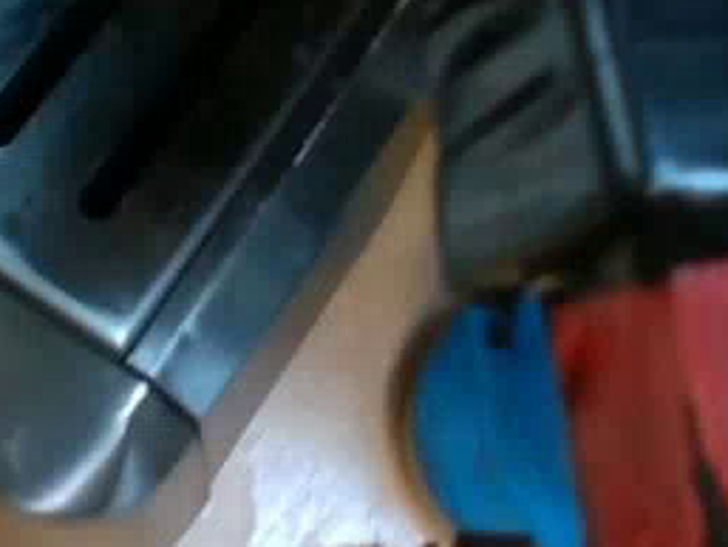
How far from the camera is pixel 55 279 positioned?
0.212 metres

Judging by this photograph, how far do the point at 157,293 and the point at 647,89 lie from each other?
0.403 ft

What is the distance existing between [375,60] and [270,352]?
43mm

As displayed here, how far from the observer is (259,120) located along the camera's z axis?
0.227 m

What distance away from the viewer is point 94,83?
22.0cm

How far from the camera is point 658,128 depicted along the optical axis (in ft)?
0.332

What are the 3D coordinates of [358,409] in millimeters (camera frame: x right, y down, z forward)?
(-1, 22, 281)

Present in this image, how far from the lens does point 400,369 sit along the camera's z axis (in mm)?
285

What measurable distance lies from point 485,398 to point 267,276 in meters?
0.060

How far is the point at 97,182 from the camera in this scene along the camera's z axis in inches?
8.55

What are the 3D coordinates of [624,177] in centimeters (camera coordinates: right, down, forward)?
(1.5, -0.6, 10.1)

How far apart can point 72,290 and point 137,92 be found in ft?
0.092

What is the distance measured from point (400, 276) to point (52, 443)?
0.093 m

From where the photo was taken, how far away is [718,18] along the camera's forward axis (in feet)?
0.342

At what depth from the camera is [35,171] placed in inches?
8.43

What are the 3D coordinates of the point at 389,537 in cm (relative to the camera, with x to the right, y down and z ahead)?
(0.4, 4.3, 27.8)

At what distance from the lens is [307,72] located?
0.231m

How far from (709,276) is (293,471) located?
179mm
